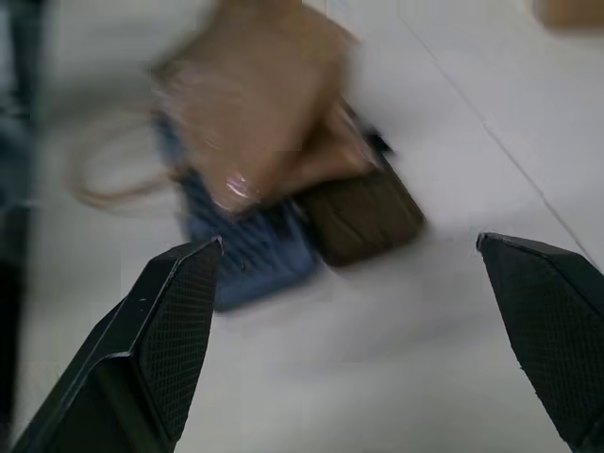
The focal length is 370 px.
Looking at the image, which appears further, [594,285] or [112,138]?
[112,138]

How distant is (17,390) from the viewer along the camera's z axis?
21.9 cm

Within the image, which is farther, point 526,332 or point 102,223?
point 102,223

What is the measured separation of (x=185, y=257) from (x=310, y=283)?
0.558ft

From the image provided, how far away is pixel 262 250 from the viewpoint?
0.24 m

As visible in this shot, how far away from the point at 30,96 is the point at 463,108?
1.382 feet

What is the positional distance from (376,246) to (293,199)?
0.213 feet

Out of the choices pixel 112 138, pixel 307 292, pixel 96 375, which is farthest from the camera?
pixel 112 138

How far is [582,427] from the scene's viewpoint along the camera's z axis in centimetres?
6.5

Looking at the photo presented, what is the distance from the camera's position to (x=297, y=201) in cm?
26.0

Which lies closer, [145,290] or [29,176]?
[145,290]

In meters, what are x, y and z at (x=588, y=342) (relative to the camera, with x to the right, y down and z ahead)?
(0.050, 0.020, 0.063)

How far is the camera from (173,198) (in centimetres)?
28.2

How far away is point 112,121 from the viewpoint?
33.7 centimetres

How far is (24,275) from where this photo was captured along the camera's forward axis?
0.26m

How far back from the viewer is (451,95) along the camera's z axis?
0.36 m

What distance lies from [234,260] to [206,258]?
15.3 centimetres

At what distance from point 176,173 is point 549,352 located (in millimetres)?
264

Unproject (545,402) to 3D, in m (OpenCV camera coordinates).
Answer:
(0.051, 0.036, 0.075)

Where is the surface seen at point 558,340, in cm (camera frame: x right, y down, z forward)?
(5.0, 2.2, 7.0)

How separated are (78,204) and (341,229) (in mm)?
205

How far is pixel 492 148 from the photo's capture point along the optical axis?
318 mm

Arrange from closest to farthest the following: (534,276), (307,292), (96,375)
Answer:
(96,375)
(534,276)
(307,292)
